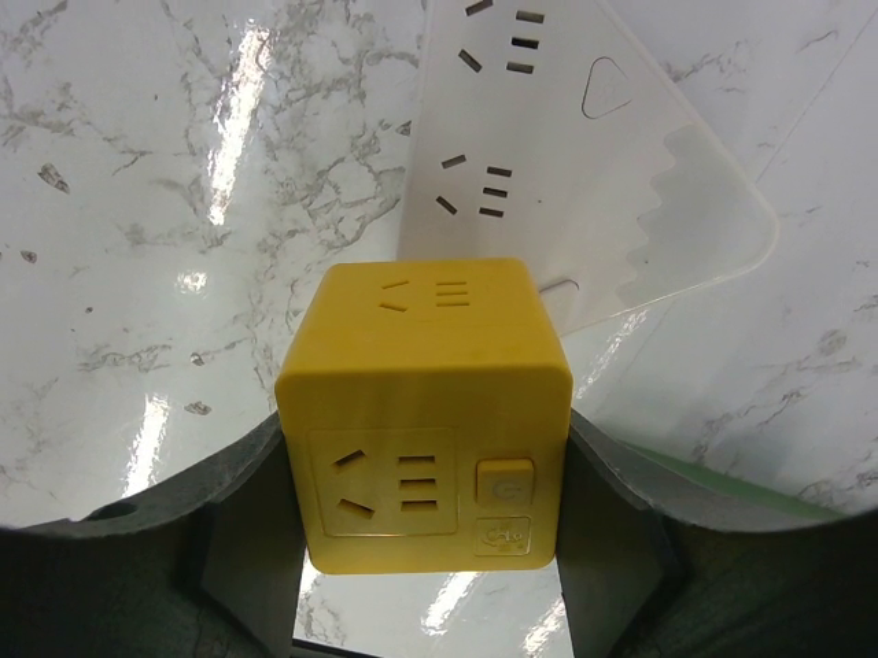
Which way should a wrist camera swing, left or right, to re-center its view from the white socket strip to the yellow block at <425, 384>?
Left
For a person standing opposite the camera and facing it, which side of the white socket strip is the yellow block at <425, 384> on from their point of view, left or right?
Right
Sweeping a ruler's edge top-to-bottom across the picture, which object does it meet first, the yellow block at <425, 384> or the white socket strip?
The white socket strip
If a depth cutoff kept only the closer of the white socket strip and the yellow block at <425, 384>, would the white socket strip be cut out?
Yes
Looking from the bottom of the picture upward, is the yellow block at <425, 384> seen later than the white socket strip?
No
